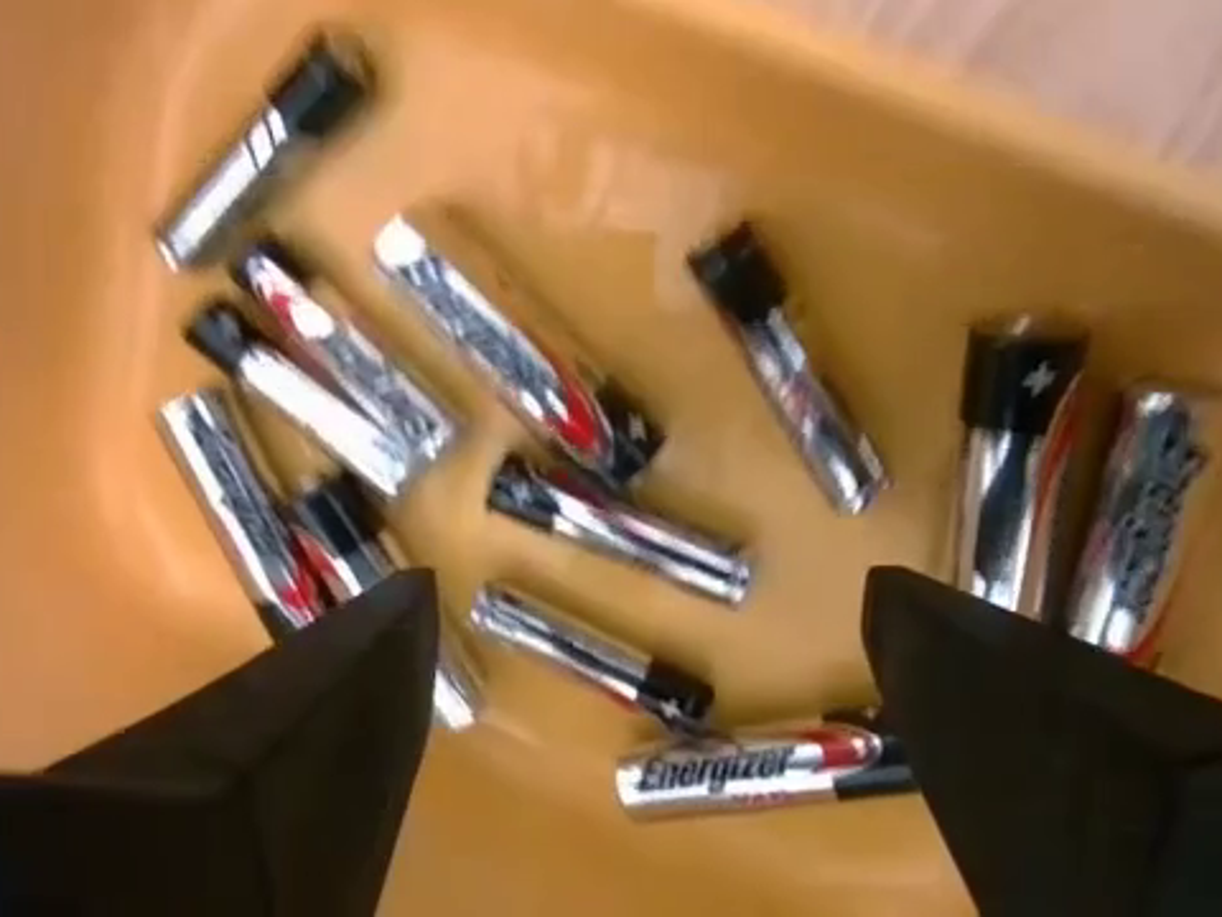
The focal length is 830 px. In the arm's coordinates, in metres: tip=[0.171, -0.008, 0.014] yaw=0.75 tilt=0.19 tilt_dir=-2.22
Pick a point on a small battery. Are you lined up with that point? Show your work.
Small battery: at (655, 686)
Going straight down, the gripper lands at: (672, 528)
Offset right in the picture ≈ -0.002 m
Offset up in the picture ≈ -0.028 m
Picture right, in the arm's axes = (cos(yaw), sin(yaw)) = (cos(0.75), sin(0.75)) = (0.732, 0.682)
Picture up, in the arm's axes = (-sin(yaw), cos(yaw)) = (-0.682, 0.732)
Move = offset right × picture right + offset up × picture up = -0.002 × (0.732, 0.682) + (-0.028) × (-0.682, 0.732) = (0.018, -0.022) m
Target = tip + move = (0.171, -0.008) + (0.018, -0.022) = (0.189, -0.030) m
Distance to move = √(0.018² + (-0.022)²) = 0.028 m
Lined up (within 0.02 m)? 0.028 ≥ 0.02, so no
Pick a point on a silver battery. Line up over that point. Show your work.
Silver battery: at (1169, 431)
Going straight down, the gripper lands at: (672, 528)
Offset right in the picture ≈ 0.067 m
Offset up in the picture ≈ 0.021 m
Picture right, in the arm's axes = (cos(yaw), sin(yaw)) = (cos(0.75), sin(0.75)) = (0.732, 0.682)
Picture up, in the arm's axes = (-sin(yaw), cos(yaw)) = (-0.682, 0.732)
Move = offset right × picture right + offset up × picture up = 0.067 × (0.732, 0.682) + 0.021 × (-0.682, 0.732) = (0.035, 0.061) m
Target = tip + move = (0.171, -0.008) + (0.035, 0.061) = (0.206, 0.053) m
Distance to move = √(0.035² + 0.061²) = 0.070 m
Lined up already (within 0.02 m)? 0.070 ≥ 0.02, so no
